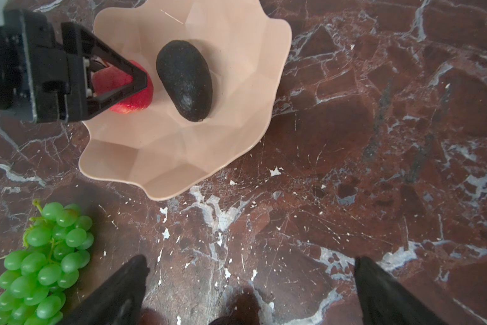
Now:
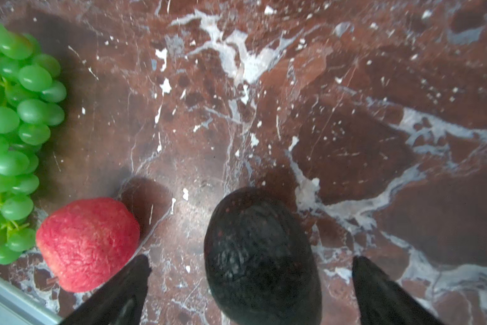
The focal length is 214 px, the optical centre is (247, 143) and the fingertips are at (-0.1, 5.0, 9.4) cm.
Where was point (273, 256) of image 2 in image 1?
out of view
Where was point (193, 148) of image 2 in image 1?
[185, 281]
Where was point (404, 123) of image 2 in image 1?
[322, 258]
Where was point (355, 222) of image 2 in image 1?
out of view
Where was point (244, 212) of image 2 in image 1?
out of view
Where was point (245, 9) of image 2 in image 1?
[218, 181]
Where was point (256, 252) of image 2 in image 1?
out of view
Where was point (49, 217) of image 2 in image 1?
out of view
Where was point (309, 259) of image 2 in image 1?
out of view
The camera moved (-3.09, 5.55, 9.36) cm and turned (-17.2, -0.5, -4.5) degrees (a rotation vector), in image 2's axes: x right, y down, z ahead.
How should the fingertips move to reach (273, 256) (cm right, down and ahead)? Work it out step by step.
In image 1: out of view, so can't triangulate
Depth ≈ 9.9 cm
Right of the camera ≈ 1.2 cm
Down from the camera ≈ 4.9 cm
From the fingertips = (right, down, depth) - fingertips = (1.2, 4.9, 9.9) - (-0.1, 5.0, 9.4) = (1.3, -0.1, 0.5) cm
Would closing now pinch that exact spot? yes
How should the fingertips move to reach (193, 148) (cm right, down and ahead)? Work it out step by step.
In image 1: (185, 281)
Lens distortion: small, but non-square pixels can throw off triangulation
Depth ≈ 16.8 cm
Right of the camera = (x - centre x) · depth / focal length = (193 - 247) · 16.8 / 214 = -4.2 cm
Down from the camera = (y - centre y) · depth / focal length = (148 - 143) · 16.8 / 214 = 0.4 cm
From the fingertips = (right, down, depth) - fingertips = (-4.2, 0.4, 16.8) - (-0.1, 5.0, 9.4) = (-4.1, -4.6, 7.4) cm
Would closing now pinch that exact spot? no
